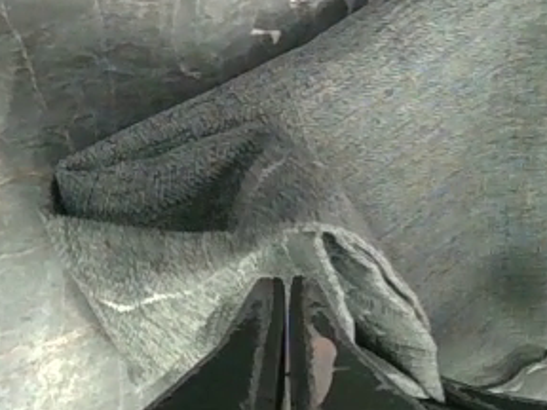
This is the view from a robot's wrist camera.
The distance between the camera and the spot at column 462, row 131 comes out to 10.0 inches.
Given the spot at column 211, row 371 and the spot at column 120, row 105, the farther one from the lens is the spot at column 120, row 105.
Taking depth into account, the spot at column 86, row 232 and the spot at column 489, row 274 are 7.6 inches apart.
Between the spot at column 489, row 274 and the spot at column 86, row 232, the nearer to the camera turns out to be the spot at column 86, row 232.
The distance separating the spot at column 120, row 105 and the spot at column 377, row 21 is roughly 2.7 inches.
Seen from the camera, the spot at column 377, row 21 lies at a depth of 8.0 inches.
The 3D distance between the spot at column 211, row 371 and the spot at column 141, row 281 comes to 3.2 inches.
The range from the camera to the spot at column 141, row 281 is 6.9 inches.
